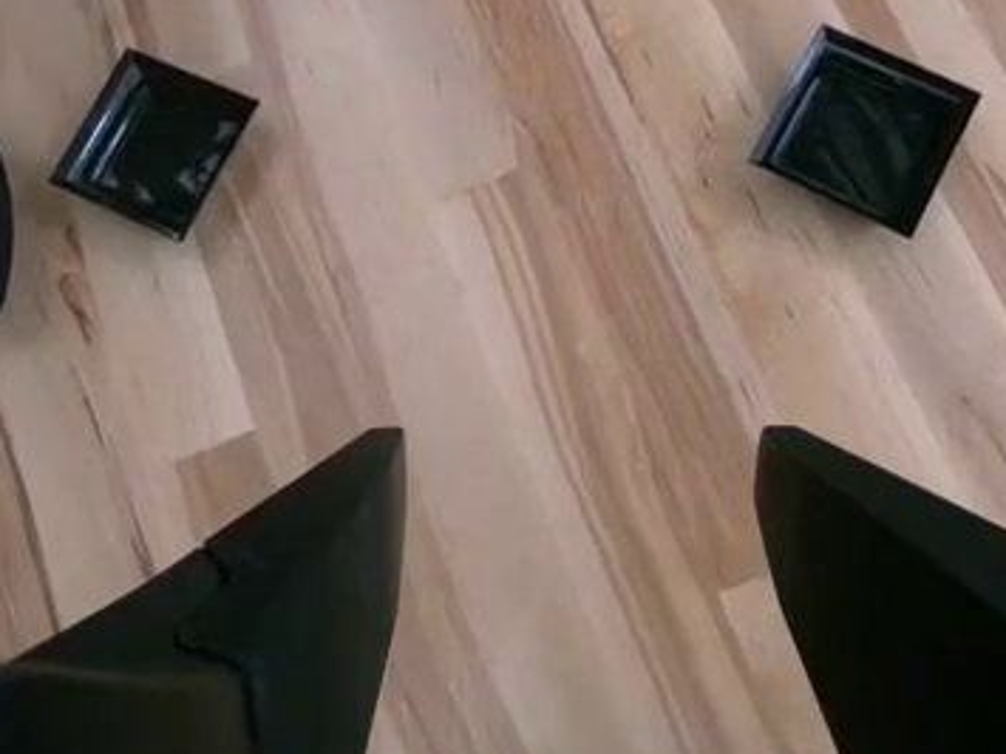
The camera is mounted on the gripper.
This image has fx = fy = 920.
For someone standing behind the camera and looking the same way, is the glossy black mini plate at column 871, row 117 to their right or left?
[A] right
[B] left
[A] right
Which way should a virtual pan shift the view, left or right, so that the glossy black mini plate at column 871, row 117 drifts toward the edge?
[A] right
[B] left
[B] left
